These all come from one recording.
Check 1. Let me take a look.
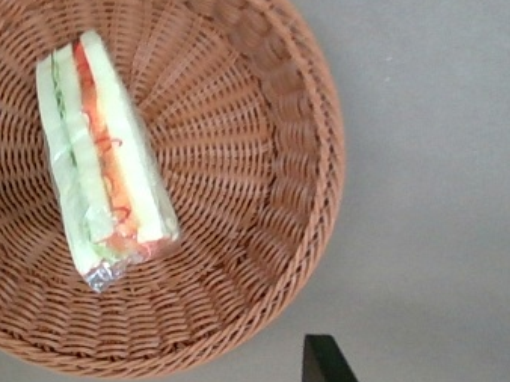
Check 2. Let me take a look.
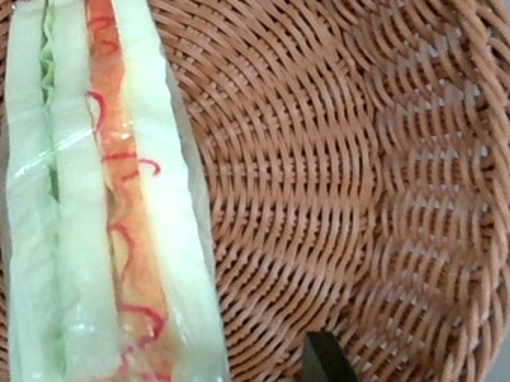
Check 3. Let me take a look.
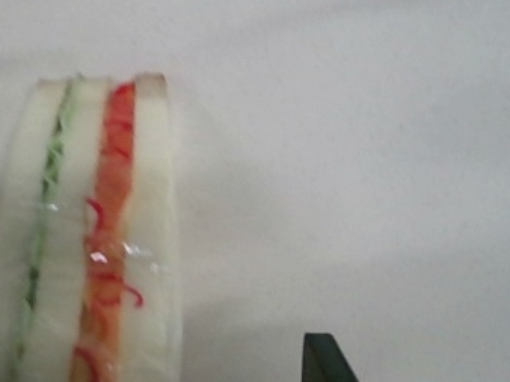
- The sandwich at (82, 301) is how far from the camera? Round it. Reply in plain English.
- Seen from the camera, the sandwich at (82, 301) lies at a depth of 14 cm.
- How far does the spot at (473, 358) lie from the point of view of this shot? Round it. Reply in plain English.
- In this image, the depth of the spot at (473, 358) is roughly 25 cm.
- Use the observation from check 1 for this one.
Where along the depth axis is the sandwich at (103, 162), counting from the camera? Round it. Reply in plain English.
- From where the picture was taken, the sandwich at (103, 162) is about 31 cm away.
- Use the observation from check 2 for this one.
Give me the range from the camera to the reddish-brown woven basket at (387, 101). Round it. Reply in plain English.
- The z-distance from the camera to the reddish-brown woven basket at (387, 101) is 23 cm.
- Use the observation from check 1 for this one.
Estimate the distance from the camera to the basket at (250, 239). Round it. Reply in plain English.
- The basket at (250, 239) is at a depth of 41 cm.
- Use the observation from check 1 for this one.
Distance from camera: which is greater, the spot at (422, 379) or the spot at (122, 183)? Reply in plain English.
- Of the spot at (422, 379) and the spot at (122, 183), the one sitting further away is the spot at (422, 379).
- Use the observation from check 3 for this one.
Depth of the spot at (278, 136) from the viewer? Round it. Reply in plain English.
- The camera is separated from the spot at (278, 136) by 22 cm.
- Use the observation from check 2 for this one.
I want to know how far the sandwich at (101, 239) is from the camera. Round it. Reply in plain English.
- The camera is separated from the sandwich at (101, 239) by 14 cm.
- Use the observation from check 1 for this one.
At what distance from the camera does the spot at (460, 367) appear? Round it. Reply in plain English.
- The range from the camera to the spot at (460, 367) is 48 cm.
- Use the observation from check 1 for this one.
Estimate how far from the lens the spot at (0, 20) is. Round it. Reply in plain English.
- Relative to the camera, the spot at (0, 20) sits at a depth of 35 cm.
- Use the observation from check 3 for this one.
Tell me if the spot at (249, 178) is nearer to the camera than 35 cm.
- Yes.
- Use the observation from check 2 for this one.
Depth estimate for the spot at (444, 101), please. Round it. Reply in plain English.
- The range from the camera to the spot at (444, 101) is 21 cm.
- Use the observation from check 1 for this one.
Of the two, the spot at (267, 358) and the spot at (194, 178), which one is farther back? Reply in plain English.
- Of the spot at (267, 358) and the spot at (194, 178), the one farther from the camera is the spot at (267, 358).
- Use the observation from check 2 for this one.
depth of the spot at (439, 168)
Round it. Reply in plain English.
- The distance from the camera to the spot at (439, 168) is 22 cm.
